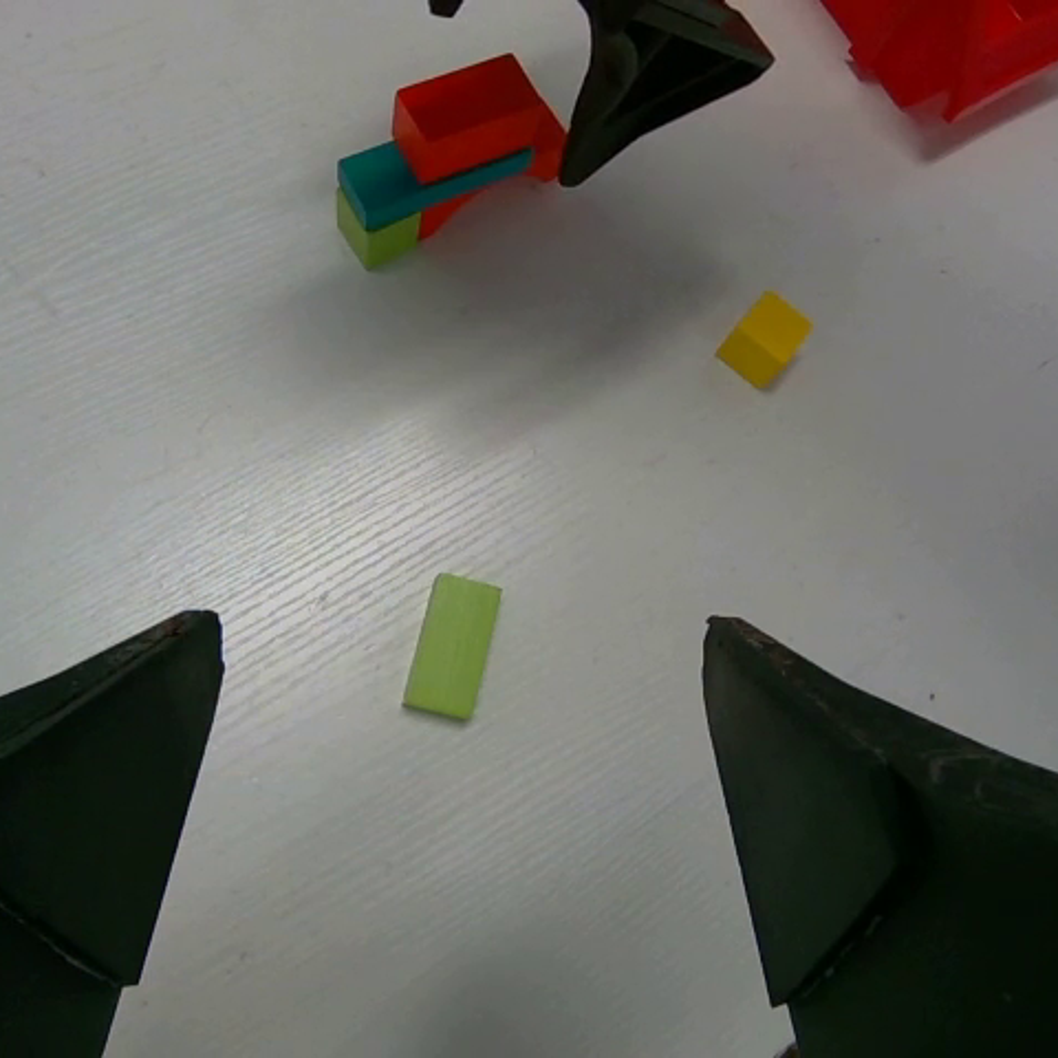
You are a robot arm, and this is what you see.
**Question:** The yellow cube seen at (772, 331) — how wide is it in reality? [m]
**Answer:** 0.034 m

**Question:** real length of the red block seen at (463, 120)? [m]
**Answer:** 0.055 m

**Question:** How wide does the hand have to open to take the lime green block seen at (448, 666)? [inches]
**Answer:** 1.0 in

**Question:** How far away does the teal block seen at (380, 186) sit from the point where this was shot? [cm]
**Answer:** 32.9 cm

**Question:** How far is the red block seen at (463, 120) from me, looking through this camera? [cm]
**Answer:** 31.5 cm

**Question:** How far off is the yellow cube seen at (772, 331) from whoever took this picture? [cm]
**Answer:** 35.5 cm

